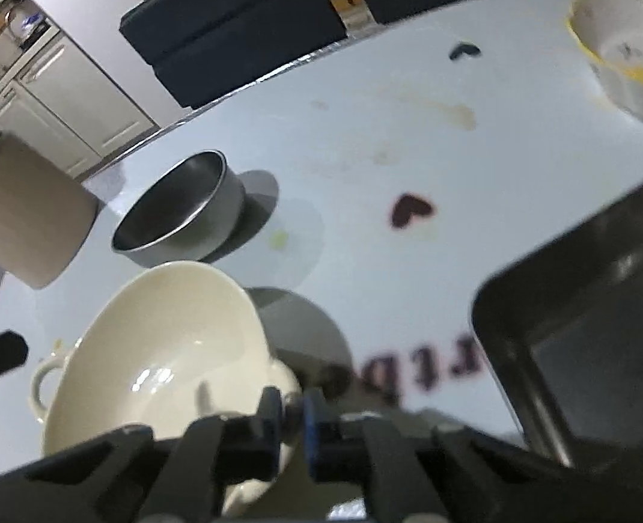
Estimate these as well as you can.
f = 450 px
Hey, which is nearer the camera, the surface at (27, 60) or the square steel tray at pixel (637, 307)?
square steel tray at pixel (637, 307)

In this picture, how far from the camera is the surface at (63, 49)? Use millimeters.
1841

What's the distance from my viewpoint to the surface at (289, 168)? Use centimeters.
36.5

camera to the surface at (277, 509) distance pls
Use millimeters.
211

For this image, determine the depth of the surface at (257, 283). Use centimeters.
31.1

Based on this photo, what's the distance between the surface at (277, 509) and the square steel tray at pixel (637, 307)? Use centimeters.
21.5

